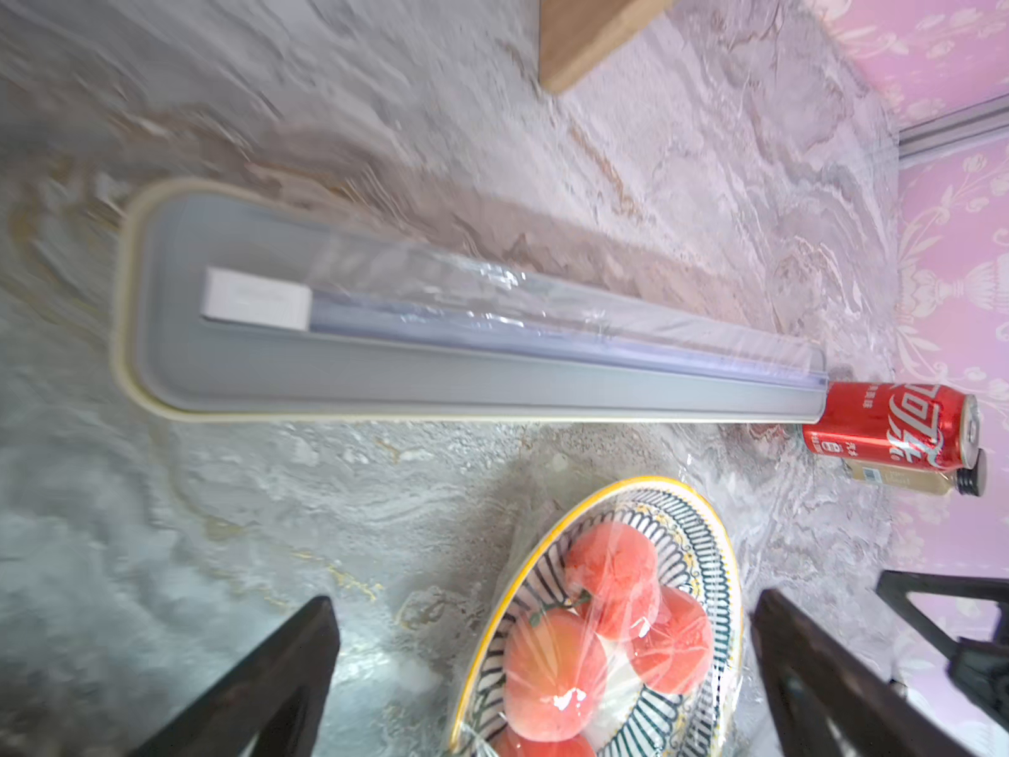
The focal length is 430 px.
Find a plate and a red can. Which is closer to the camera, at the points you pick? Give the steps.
Plate: at (646, 723), depth ≈ 26.9 cm
Red can: at (898, 424), depth ≈ 33.5 cm
Comparison: 26.9 < 33.5
Answer: plate
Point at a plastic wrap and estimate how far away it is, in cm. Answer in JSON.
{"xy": [604, 666], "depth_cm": 18.9}
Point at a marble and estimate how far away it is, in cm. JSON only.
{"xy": [697, 185], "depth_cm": 31.1}
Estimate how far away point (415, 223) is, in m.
0.189
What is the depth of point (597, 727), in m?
0.245
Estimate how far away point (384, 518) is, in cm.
18.1
